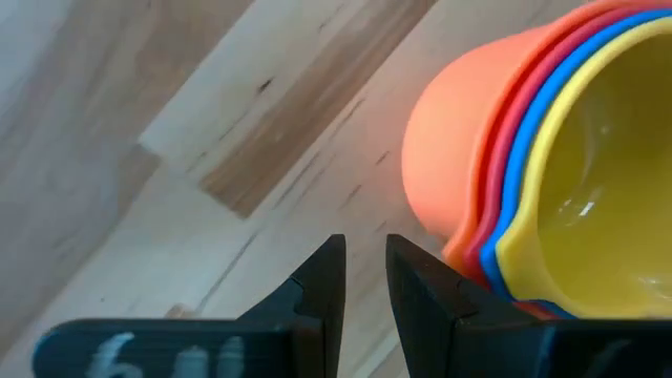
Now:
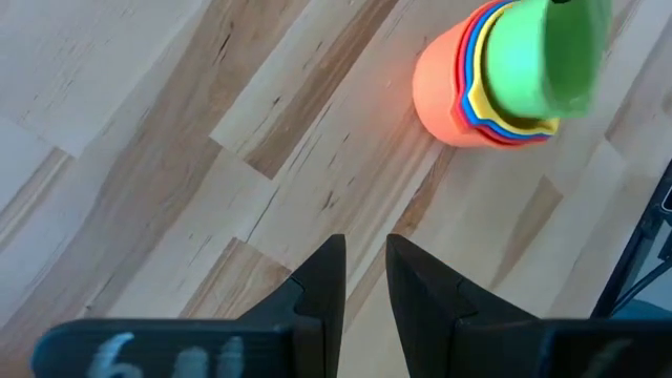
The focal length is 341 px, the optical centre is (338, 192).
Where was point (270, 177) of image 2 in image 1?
[244, 215]
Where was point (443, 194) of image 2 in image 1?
hidden
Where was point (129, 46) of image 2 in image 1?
out of view
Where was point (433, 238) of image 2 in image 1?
hidden
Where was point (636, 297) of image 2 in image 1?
out of view
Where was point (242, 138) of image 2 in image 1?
[196, 147]
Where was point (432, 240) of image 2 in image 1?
hidden
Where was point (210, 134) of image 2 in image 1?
[141, 136]
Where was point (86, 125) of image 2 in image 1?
out of view
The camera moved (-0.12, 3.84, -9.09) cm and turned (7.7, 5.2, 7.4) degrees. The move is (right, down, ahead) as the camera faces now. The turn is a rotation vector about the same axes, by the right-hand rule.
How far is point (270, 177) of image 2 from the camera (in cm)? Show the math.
Same point in image 1: (244, 215)
Lens distortion: small
With the camera's turn undone = (244, 215) rotated by (-7.7, -5.2, -7.4) degrees = (214, 278)
Shift in y = 278 - 177 = 101 px
Pixels from centre = 278 - 192 = 86 px
Depth = (focal length × move down - pixels from centre × move ahead) / shift = (341 × 3.84 - 86 × (-9.09)) / 101 = (1309.44 - (-781.74)) / 101 = 2091.18 / 101 = 20.7 cm
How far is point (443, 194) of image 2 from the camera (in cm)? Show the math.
Same point in image 1: hidden, so can't triangulate
Estimated depth ≈ 25.0 cm
